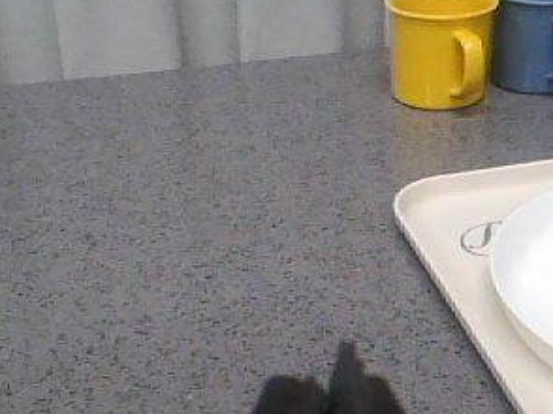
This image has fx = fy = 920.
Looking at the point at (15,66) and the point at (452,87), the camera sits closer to the point at (452,87).
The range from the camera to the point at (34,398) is 384 mm.
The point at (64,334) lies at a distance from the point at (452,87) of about 326 mm.
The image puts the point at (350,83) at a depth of 688 mm.
